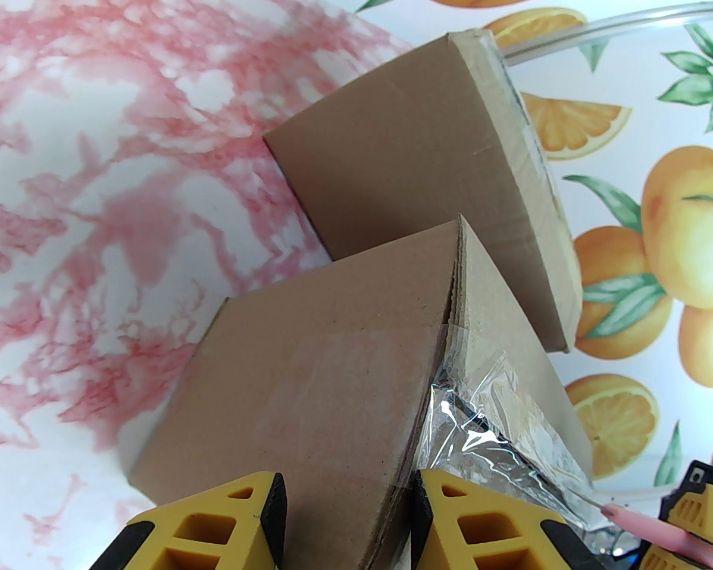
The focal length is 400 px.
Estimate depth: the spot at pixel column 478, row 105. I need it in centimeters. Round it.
20
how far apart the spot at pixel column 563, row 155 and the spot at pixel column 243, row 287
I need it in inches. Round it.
27
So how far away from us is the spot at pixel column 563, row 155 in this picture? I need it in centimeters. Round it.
68
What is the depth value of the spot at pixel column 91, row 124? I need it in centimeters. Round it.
18
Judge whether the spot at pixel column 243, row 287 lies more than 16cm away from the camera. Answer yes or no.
Yes
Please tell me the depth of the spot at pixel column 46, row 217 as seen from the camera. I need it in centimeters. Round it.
16
